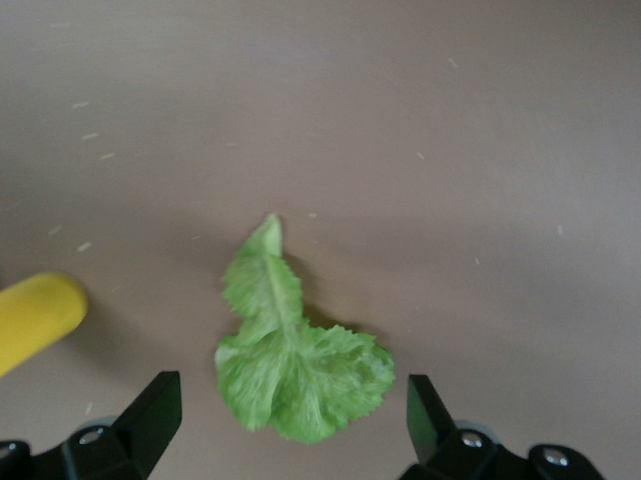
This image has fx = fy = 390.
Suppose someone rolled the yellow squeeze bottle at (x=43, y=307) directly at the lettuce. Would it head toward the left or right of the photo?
Right
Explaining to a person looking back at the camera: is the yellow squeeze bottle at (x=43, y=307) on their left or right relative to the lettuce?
Right
